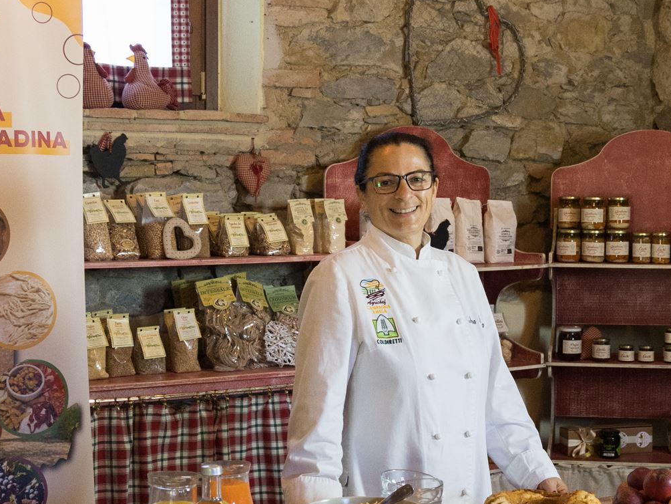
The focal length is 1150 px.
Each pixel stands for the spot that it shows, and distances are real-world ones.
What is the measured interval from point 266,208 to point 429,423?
89.2 inches

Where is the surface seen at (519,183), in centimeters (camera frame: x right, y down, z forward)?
(86, -32, 535)

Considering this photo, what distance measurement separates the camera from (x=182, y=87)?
4.87 meters

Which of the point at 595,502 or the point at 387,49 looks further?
the point at 387,49

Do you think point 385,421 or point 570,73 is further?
point 570,73

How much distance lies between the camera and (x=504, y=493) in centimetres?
232

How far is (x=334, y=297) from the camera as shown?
8.52 ft

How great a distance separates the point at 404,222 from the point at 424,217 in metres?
0.07

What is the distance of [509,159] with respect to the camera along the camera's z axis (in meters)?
5.32

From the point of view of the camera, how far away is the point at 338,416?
252cm

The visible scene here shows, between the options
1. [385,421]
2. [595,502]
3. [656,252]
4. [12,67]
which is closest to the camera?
[595,502]

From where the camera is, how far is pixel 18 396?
338 centimetres

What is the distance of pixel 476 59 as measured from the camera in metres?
5.22

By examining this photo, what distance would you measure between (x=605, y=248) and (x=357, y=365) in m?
2.64

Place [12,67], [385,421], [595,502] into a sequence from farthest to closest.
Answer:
1. [12,67]
2. [385,421]
3. [595,502]

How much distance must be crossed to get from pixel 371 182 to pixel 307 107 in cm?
223

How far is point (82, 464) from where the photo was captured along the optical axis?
3.49 metres

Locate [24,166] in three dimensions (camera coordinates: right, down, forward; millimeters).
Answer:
(-903, -248, 3389)

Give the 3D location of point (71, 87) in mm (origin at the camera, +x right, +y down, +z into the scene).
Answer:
(-776, -482, 3441)

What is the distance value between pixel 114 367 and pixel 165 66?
1.39 metres

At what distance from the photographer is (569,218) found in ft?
16.6

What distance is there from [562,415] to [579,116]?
56.1 inches

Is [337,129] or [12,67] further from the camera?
[337,129]
